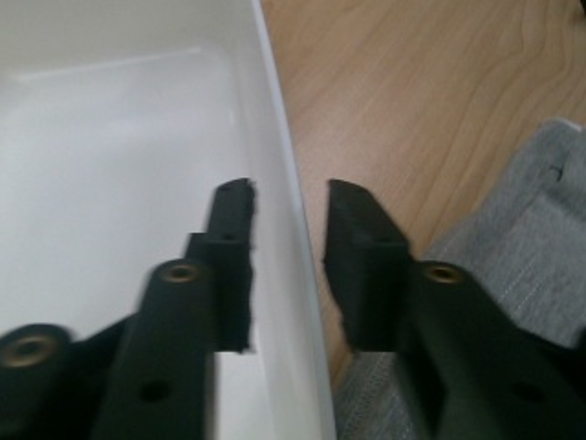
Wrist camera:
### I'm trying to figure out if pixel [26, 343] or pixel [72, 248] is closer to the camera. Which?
Pixel [26, 343].

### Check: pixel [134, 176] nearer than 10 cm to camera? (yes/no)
No.

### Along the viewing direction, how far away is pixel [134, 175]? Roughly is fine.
22 cm.

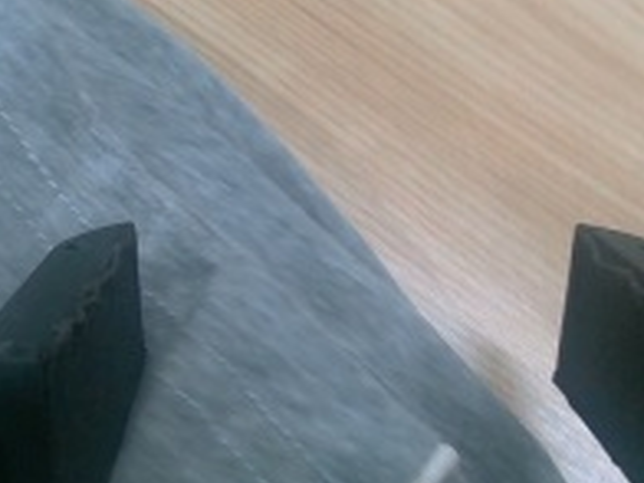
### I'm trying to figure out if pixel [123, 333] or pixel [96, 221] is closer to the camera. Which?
Pixel [123, 333].

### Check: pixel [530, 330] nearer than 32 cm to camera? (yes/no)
Yes.

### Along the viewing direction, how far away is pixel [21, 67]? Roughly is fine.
14 cm.

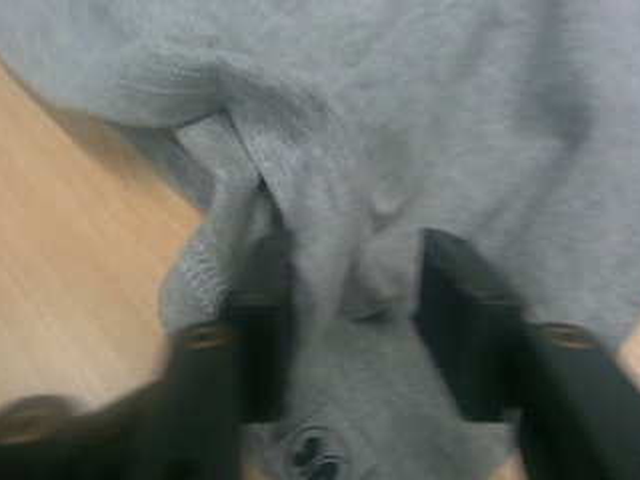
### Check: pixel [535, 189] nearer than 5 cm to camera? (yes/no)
No.

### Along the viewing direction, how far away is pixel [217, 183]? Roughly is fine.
13 cm.

